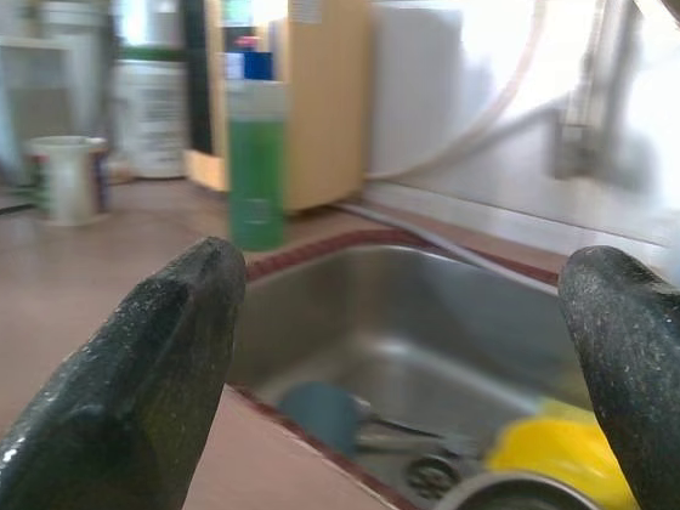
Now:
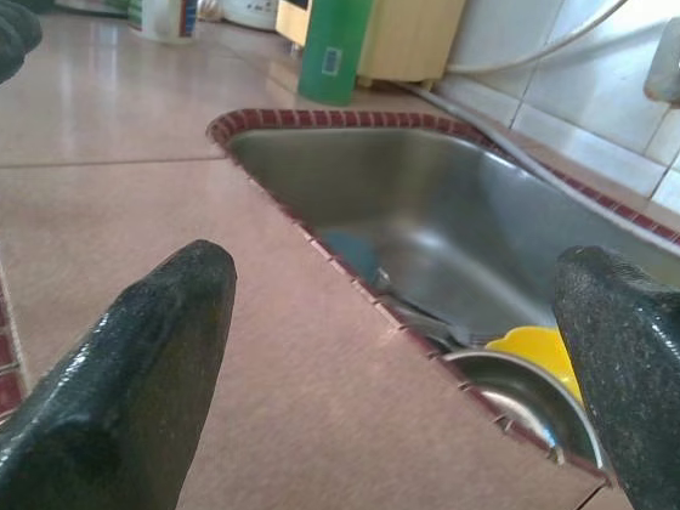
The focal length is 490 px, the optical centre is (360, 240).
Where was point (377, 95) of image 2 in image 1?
[306, 221]
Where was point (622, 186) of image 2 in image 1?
[556, 254]
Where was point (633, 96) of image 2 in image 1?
[539, 173]
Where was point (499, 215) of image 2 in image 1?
[454, 310]
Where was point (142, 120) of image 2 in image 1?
[78, 334]
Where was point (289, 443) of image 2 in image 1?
out of view
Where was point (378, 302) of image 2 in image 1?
[380, 493]
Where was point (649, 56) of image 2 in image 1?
[538, 138]
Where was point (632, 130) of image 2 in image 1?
[548, 202]
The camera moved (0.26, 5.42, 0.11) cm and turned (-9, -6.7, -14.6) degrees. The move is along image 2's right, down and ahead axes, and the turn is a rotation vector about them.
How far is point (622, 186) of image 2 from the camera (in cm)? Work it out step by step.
Same point in image 1: (556, 254)
Lens distortion: small
Without the rotation = (556, 254) rotated by (9, 6.7, 14.6) degrees = (625, 236)
Shift in y = 236 - 186 = 50 px
Pixels from centre = 236 - 240 = -4 px
Depth = (focal length * move down - pixels from centre * move ahead) / shift = (490 * 5.42 - (-4) * 0.11) / 50 = (2655.8 - (-0.44)) / 50 = 2656.24 / 50 = 53.1 cm
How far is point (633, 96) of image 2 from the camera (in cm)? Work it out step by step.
Same point in image 1: (539, 173)
Lens distortion: small
Without the rotation = (539, 173) rotated by (9, 6.7, 14.6) degrees = (635, 147)
Shift in y = 147 - 96 = 51 px
Pixels from centre = 147 - 240 = -93 px
Depth = (focal length * move down - pixels from centre * move ahead) / shift = (490 * 5.42 - (-93) * 0.11) / 51 = (2655.8 - (-10.23)) / 51 = 2666.03 / 51 = 52.3 cm
